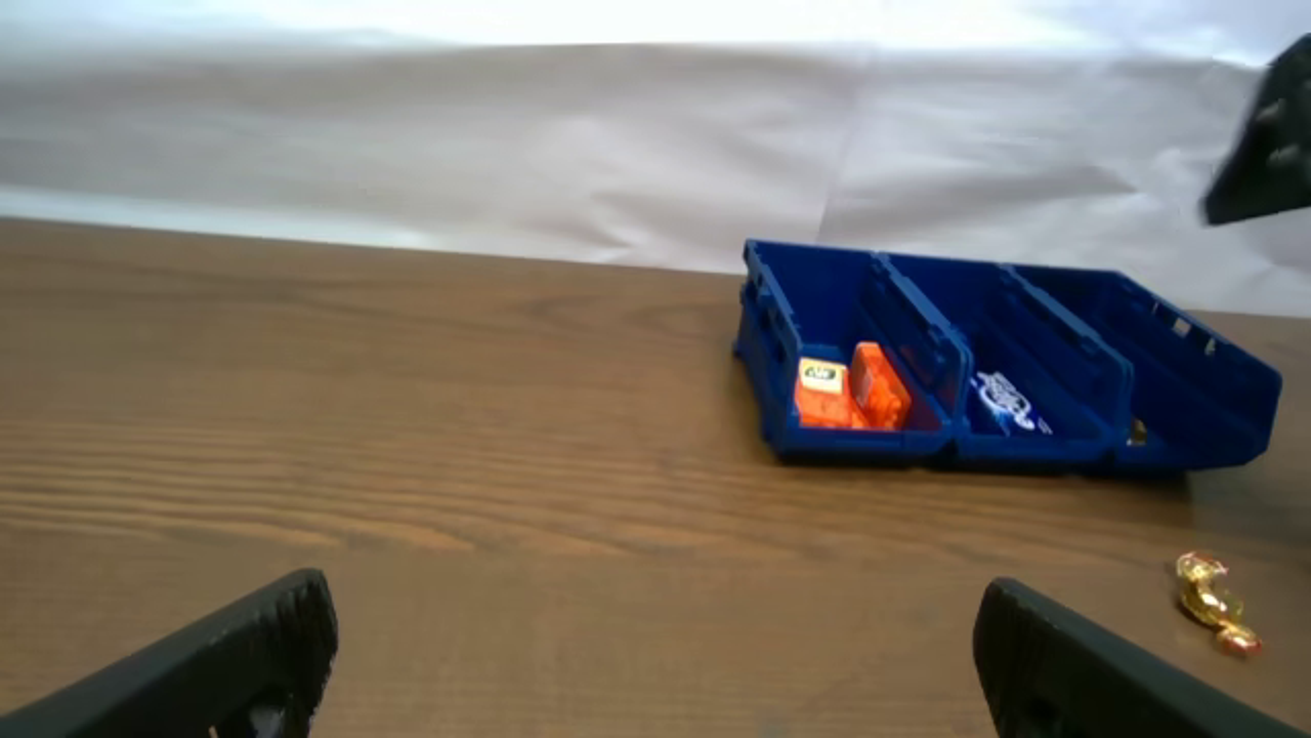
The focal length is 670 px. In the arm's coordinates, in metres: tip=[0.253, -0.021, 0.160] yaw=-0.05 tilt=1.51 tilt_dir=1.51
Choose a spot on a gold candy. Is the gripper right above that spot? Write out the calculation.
Gold candy: at (1209, 601)
Going straight down, the gripper lands: below the image
Gap right in the image ≈ 0.284 m
Gap up in the image ≈ 0.171 m
Image right, in the arm's axes = (cos(yaw), sin(yaw)) = (cos(-0.05), sin(-0.05)) = (0.999, -0.050)
Image up, in the arm's axes = (-sin(yaw), cos(yaw)) = (0.050, 0.999)
Move = gap right × image right + gap up × image up = 0.284 × (0.999, -0.050) + 0.171 × (0.050, 0.999) = (0.292, 0.157) m
Target = tip + move = (0.253, -0.021) + (0.292, 0.157) = (0.545, 0.136) m
Length of the move = √(0.292² + 0.157²) = 0.332 m
Lined up (within 0.02 m)? 0.332 ≥ 0.02, so no
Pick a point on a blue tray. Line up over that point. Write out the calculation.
Blue tray: at (1113, 359)
Going straight down, the gripper lands: below the image
Gap right in the image ≈ 0.265 m
Gap up in the image ≈ 0.284 m
Image right, in the arm's axes = (cos(yaw), sin(yaw)) = (cos(-0.05), sin(-0.05)) = (0.999, -0.050)
Image up, in the arm's axes = (-sin(yaw), cos(yaw)) = (0.050, 0.999)
Move = gap right × image right + gap up × image up = 0.265 × (0.999, -0.050) + 0.284 × (0.050, 0.999) = (0.279, 0.270) m
Target = tip + move = (0.253, -0.021) + (0.279, 0.270) = (0.532, 0.249) m
Length of the move = √(0.279² + 0.270²) = 0.388 m
Already lined up (within 0.02 m)? 0.388 ≥ 0.02, so no
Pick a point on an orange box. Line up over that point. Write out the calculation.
Orange box: at (881, 396)
Going straight down, the gripper lands: below the image
Gap right in the image ≈ 0.139 m
Gap up in the image ≈ 0.273 m
Image right, in the arm's axes = (cos(yaw), sin(yaw)) = (cos(-0.05), sin(-0.05)) = (0.999, -0.050)
Image up, in the arm's axes = (-sin(yaw), cos(yaw)) = (0.050, 0.999)
Move = gap right × image right + gap up × image up = 0.139 × (0.999, -0.050) + 0.273 × (0.050, 0.999) = (0.153, 0.266) m
Target = tip + move = (0.253, -0.021) + (0.153, 0.266) = (0.406, 0.245) m
Length of the move = √(0.153² + 0.266²) = 0.307 m
Already lined up (within 0.02 m)? 0.307 ≥ 0.02, so no
